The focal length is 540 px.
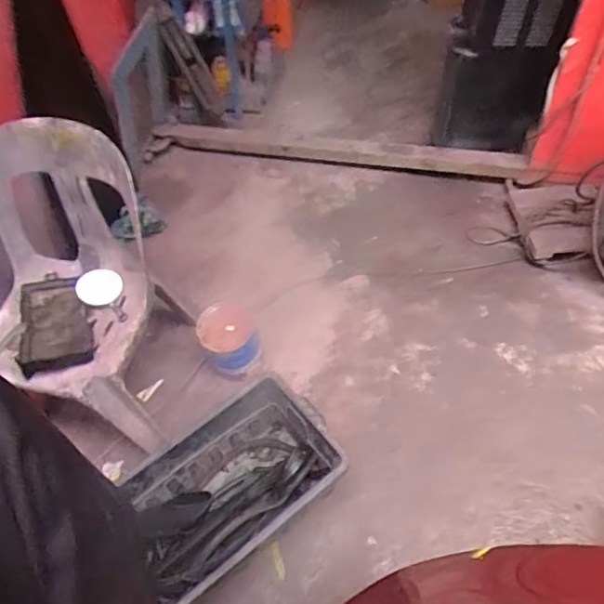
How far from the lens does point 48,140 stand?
3.835 feet

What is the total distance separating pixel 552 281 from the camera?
1.85 meters

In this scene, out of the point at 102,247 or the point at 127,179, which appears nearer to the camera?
the point at 127,179

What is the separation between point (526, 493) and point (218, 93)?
1.76 m

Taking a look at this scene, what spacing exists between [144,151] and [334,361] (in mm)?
1222

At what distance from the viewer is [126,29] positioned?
1.53 metres

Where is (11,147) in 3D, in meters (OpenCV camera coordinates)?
(-0.636, -0.339, 1.189)

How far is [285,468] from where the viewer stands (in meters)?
1.38

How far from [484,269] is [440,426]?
66.1cm

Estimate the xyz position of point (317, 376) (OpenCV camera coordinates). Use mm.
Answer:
(47, 228, 1653)

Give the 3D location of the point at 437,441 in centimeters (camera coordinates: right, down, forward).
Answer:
(37.7, 39.0, 151.4)

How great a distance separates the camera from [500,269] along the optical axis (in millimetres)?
1923

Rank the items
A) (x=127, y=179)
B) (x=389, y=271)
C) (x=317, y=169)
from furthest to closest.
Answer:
(x=317, y=169), (x=389, y=271), (x=127, y=179)

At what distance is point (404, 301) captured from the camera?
5.991 ft

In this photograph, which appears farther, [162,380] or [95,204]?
[162,380]

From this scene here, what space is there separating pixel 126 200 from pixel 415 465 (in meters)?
1.02

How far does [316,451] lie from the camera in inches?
53.63

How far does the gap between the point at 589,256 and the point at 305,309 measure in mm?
959

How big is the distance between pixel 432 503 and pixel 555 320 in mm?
729

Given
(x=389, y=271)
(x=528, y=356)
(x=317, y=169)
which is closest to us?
(x=528, y=356)

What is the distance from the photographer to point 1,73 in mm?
1216

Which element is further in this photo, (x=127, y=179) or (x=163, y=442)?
(x=163, y=442)

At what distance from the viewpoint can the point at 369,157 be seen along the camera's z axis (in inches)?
84.69
